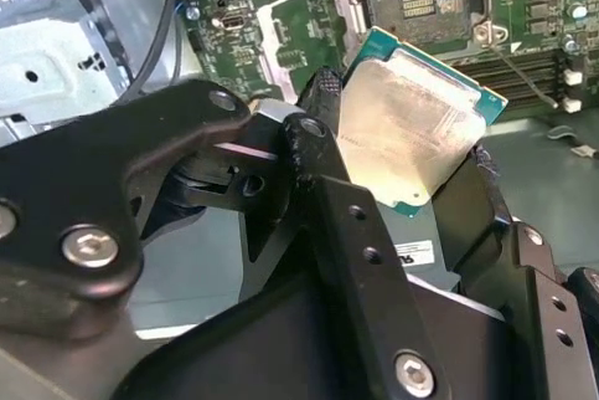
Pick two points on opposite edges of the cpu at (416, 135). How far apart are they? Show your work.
True span ≈ 4.1 cm
Edges: (341, 93), (463, 161)
Span in the image = √((463 - 341)² + (161 - 93)²) = 140 px
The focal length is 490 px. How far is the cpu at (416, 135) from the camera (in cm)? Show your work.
Depth = focal length · true span / span in the image = 490 · 4.1 / 140 = 14.3 cm
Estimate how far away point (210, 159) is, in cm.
9.9
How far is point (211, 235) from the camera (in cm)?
30.4
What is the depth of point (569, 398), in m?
0.07
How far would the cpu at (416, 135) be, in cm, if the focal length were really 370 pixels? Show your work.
Depth = focal length · true span / span in the image = 370 · 4.1 / 140 = 10.8 cm
